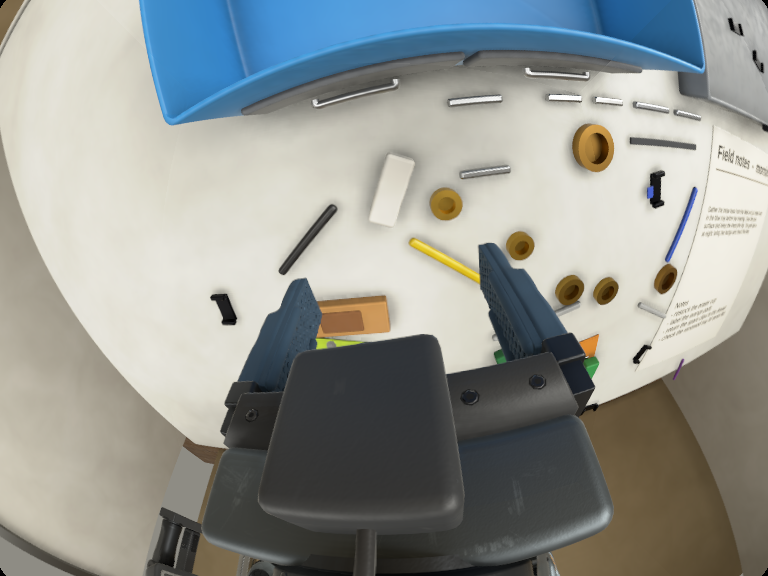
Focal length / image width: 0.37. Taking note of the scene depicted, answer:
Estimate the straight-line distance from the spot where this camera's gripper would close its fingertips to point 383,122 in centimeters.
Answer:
19.6

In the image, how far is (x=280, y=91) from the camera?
0.171 metres

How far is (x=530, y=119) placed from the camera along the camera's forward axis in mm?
249

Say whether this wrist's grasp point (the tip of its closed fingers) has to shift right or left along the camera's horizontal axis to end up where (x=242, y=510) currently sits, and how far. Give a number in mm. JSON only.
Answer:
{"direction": "left", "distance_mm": 39}

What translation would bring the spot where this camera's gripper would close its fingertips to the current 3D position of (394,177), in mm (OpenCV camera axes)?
(5, -108, 116)

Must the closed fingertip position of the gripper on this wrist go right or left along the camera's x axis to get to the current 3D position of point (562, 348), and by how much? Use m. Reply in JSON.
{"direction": "right", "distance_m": 0.050}

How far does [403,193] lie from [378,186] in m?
0.027

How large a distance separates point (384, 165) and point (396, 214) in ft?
0.178

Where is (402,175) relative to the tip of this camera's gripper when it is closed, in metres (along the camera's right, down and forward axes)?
(0.013, -0.110, 0.115)

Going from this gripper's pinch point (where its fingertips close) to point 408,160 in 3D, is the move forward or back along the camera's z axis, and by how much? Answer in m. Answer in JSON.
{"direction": "forward", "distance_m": 0.107}

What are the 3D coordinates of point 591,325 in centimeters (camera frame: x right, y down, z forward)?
(37.4, 6.8, 42.0)

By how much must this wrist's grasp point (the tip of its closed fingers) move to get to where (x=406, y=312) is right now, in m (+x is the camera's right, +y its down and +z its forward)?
(0.026, 0.038, 0.242)

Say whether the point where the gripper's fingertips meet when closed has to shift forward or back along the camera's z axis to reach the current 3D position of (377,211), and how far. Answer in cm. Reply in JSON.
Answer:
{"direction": "forward", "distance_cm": 13.7}

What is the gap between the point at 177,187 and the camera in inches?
11.41

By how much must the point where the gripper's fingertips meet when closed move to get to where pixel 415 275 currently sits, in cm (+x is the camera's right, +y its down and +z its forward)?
(3.4, -1.3, 20.7)

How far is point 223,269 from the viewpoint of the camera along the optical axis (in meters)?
0.361

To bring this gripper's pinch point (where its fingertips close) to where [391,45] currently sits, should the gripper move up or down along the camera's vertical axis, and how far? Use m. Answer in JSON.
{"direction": "up", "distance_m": 0.133}

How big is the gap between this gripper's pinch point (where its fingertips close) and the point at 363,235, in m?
0.188

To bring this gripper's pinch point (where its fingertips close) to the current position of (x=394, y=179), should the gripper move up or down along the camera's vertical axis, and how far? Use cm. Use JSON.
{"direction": "up", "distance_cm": 10.6}

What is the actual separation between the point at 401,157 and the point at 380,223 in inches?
2.94
